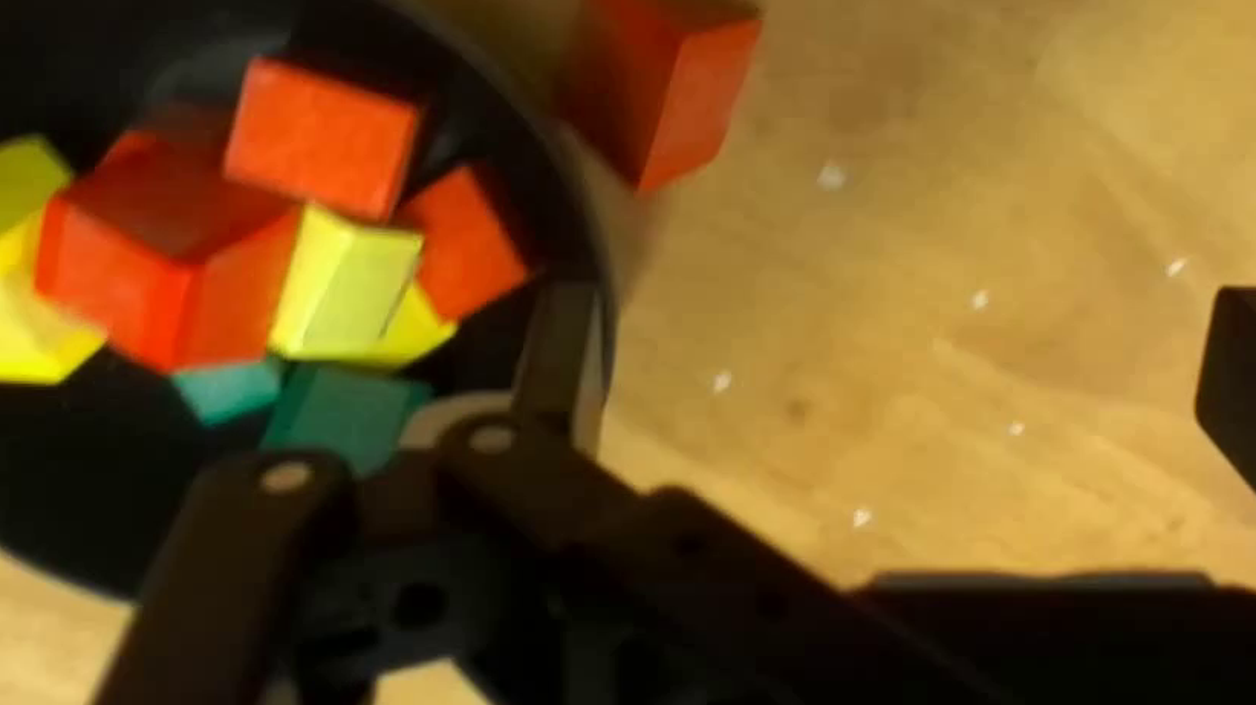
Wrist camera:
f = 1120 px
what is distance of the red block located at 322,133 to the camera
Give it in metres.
0.253 metres.

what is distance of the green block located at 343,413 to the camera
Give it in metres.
0.287 metres.

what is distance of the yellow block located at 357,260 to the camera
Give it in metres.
0.266 metres.

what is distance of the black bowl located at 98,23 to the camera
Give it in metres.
0.260 metres.

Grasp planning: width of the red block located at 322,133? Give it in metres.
0.039 metres.

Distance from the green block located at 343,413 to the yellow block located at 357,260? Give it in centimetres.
4.6 centimetres.

